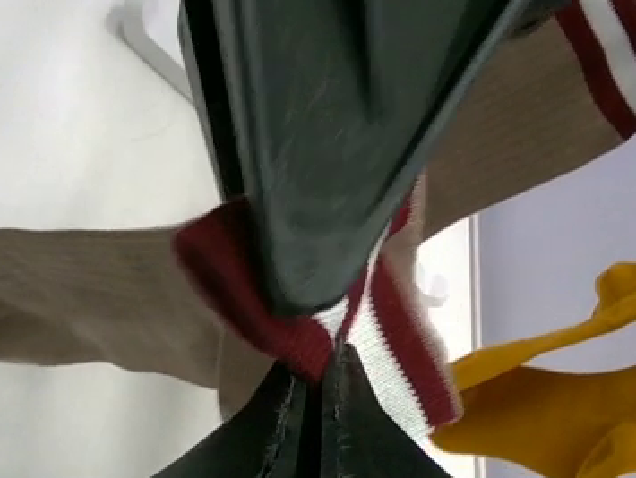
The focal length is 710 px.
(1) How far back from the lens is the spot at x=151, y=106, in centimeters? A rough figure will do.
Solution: 52 cm
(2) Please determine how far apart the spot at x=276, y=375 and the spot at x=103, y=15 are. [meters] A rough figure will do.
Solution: 0.45 m
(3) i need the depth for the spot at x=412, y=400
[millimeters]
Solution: 161 mm
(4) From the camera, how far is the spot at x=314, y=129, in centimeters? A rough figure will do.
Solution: 11 cm
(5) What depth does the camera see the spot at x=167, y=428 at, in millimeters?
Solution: 432 mm
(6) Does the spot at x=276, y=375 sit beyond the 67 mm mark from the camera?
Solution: yep
